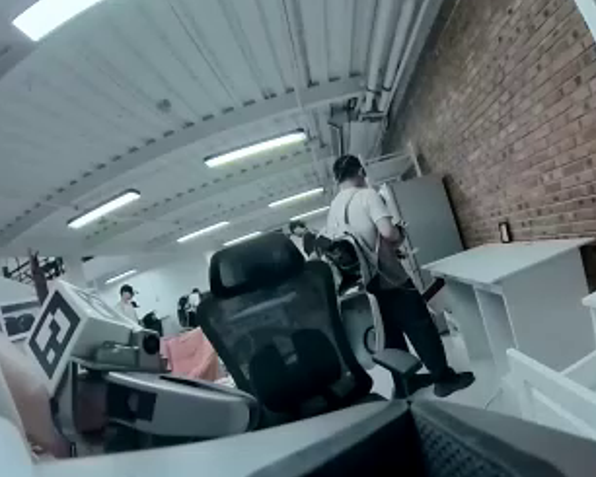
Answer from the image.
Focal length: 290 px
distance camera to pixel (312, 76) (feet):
9.8
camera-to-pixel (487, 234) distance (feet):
6.4
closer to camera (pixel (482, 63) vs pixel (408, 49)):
pixel (482, 63)
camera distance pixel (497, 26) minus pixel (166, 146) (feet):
-7.3
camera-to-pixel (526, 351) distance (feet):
3.0
